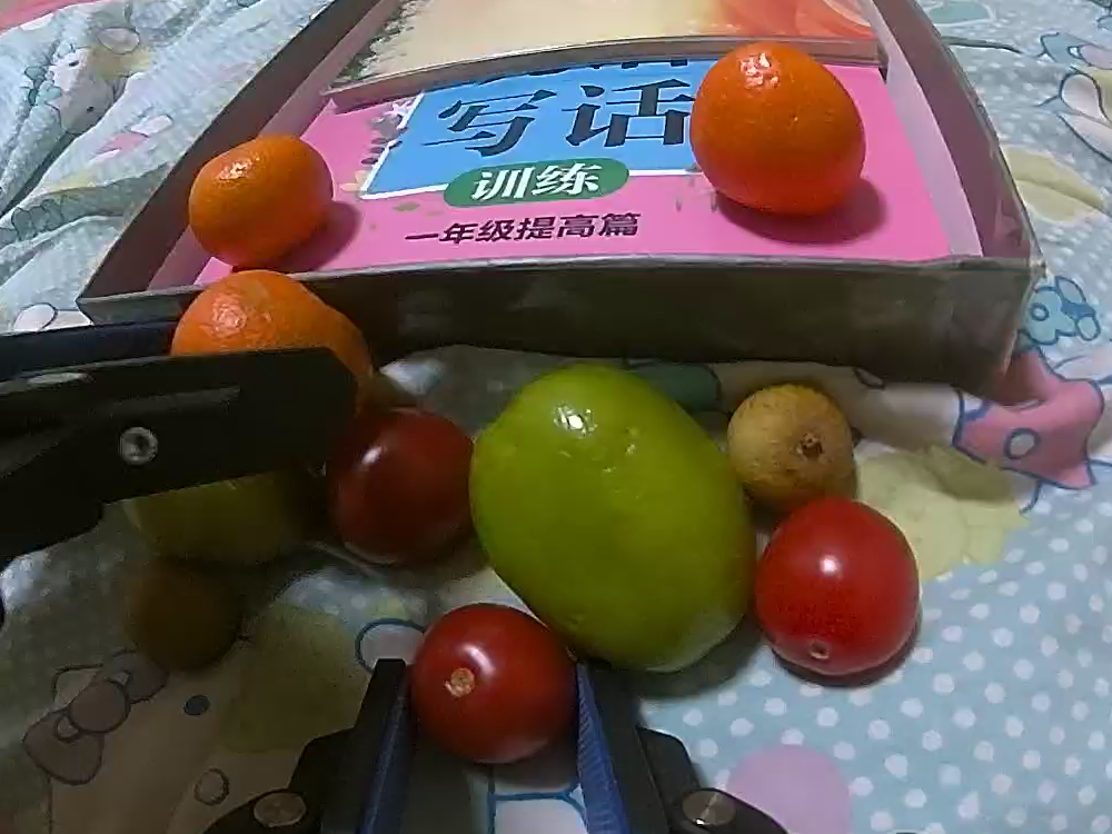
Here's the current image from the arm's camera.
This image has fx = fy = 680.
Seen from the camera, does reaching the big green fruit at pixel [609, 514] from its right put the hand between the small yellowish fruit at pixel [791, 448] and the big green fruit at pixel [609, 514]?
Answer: yes
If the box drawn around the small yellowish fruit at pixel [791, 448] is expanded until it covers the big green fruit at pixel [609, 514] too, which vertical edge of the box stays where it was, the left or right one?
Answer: right
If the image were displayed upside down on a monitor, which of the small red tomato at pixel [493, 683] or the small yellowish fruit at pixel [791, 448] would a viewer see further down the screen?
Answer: the small yellowish fruit
